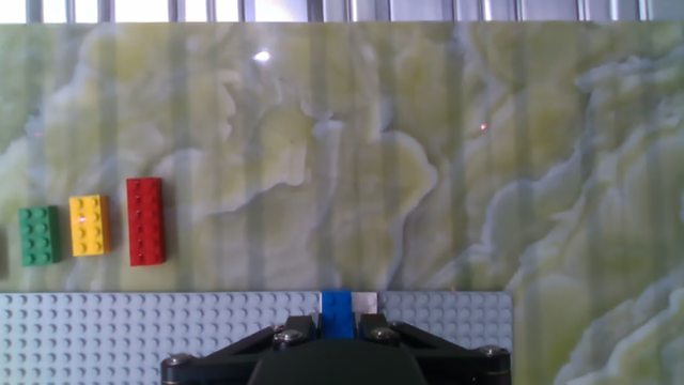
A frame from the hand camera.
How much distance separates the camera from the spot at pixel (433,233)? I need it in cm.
The spot at pixel (433,233) sits about 28.2 cm away.
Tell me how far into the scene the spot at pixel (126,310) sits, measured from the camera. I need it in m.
0.268 m.
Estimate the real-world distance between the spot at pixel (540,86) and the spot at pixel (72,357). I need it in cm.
They're about 30.8 cm apart.
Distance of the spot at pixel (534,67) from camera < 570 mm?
Yes.
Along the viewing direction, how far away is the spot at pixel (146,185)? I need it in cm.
Looks like 26.3 cm.
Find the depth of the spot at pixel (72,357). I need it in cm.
About 26.6 cm.
